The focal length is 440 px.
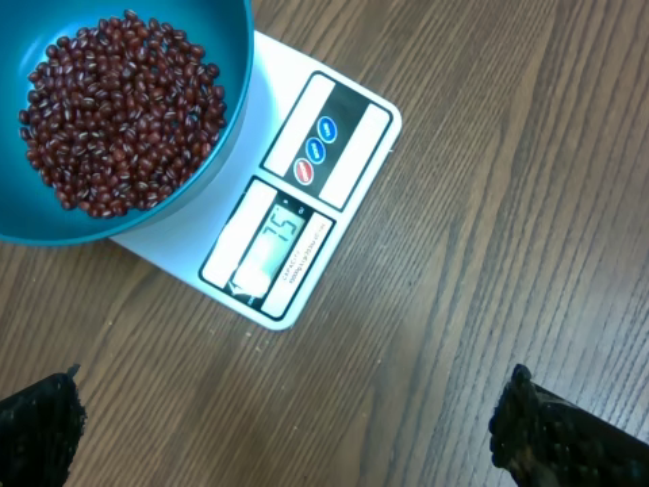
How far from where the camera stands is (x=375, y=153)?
0.263 metres

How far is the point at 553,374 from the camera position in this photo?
26.7cm

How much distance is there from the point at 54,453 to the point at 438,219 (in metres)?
0.235

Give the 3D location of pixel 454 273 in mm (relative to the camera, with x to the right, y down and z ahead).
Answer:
(79, 18, 272)

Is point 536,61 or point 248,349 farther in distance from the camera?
point 536,61

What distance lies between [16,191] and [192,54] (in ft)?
0.387

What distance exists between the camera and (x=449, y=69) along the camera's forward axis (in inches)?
11.21

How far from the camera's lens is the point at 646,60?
28.7 cm

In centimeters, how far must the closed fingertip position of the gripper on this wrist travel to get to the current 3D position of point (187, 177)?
16.3

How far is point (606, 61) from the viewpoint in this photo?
0.939ft

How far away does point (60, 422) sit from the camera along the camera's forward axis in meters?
0.085

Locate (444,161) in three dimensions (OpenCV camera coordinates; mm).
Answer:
(74, -51, 278)

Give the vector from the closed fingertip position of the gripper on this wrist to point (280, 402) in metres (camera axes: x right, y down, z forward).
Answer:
(-0.020, 0.061, 0.167)

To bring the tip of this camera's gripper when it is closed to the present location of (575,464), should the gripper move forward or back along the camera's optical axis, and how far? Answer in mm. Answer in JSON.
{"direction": "back", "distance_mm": 19}

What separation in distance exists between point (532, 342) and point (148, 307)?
0.234 m

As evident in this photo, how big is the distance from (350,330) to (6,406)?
0.685 feet

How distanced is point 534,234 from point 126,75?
0.830 feet

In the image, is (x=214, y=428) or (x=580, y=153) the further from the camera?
(x=580, y=153)

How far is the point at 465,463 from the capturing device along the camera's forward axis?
261 millimetres

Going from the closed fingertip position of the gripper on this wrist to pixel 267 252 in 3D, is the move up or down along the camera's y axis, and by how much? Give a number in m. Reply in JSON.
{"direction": "up", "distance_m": 0.029}

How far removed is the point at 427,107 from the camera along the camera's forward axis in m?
0.282

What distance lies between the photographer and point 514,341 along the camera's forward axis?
10.55 inches

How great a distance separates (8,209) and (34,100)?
0.072 metres

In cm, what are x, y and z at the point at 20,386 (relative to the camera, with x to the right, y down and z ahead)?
(-19.0, 8.9, 26.0)
